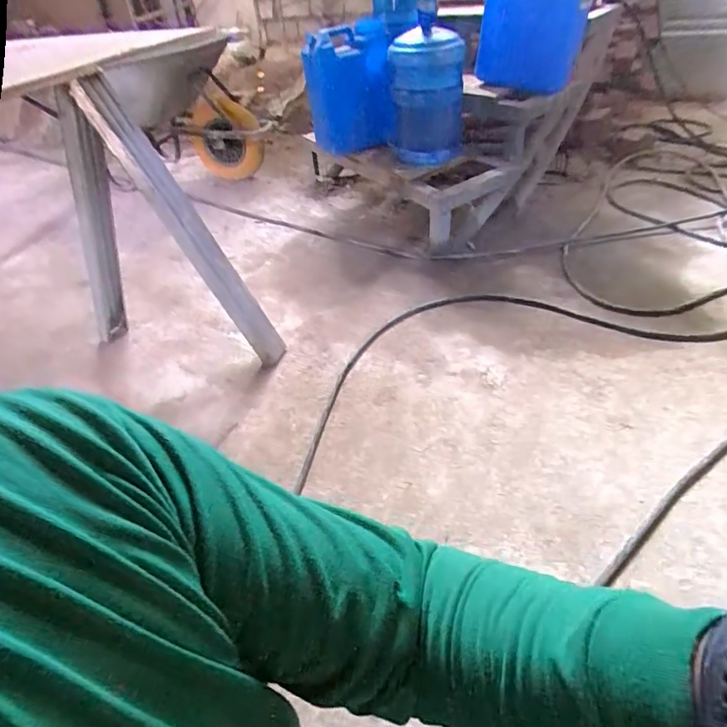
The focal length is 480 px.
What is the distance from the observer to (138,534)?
0.654ft

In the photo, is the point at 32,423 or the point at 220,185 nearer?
the point at 32,423

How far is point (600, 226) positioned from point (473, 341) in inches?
28.17

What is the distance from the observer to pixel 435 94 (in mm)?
1550

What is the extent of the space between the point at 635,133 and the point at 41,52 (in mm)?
2249

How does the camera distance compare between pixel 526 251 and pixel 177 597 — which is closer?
pixel 177 597

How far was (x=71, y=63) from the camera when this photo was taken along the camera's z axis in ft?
2.952

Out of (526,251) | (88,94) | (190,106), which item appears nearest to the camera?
(88,94)

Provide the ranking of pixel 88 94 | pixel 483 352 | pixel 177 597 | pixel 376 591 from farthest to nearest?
1. pixel 483 352
2. pixel 88 94
3. pixel 376 591
4. pixel 177 597

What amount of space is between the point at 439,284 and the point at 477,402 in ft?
1.887

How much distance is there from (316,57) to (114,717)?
77.31 inches

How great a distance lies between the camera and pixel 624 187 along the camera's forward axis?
2098 mm

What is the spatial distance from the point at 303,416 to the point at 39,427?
0.991 metres

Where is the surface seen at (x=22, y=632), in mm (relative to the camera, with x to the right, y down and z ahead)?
(-114, 90, 159)

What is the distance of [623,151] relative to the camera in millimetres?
2216

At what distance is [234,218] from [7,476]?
1.975 m

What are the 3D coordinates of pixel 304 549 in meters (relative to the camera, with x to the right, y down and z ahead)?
(-0.031, 0.098, 0.253)

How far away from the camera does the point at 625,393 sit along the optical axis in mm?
1158

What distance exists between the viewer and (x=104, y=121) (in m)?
0.995

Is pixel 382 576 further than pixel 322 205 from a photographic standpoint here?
No

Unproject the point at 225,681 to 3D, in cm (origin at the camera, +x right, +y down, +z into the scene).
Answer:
(-5.8, 13.4, 20.1)

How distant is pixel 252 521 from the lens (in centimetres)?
24.4

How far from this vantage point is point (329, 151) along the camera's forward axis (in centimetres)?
194.5
